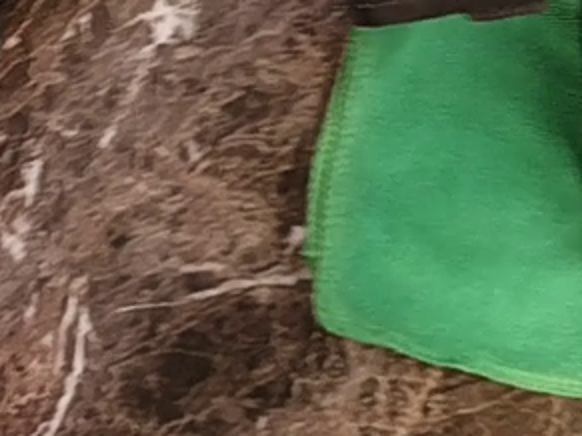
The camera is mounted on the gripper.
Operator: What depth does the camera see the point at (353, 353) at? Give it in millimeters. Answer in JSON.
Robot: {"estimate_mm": 239}
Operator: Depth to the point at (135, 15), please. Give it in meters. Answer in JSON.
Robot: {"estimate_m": 0.289}
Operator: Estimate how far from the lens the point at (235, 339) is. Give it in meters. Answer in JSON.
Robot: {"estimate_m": 0.251}
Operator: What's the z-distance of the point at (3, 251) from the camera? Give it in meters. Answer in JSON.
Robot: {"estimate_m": 0.284}
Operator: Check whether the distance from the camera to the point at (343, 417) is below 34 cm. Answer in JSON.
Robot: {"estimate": true}
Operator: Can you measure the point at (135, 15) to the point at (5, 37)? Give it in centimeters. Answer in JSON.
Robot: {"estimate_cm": 7.3}
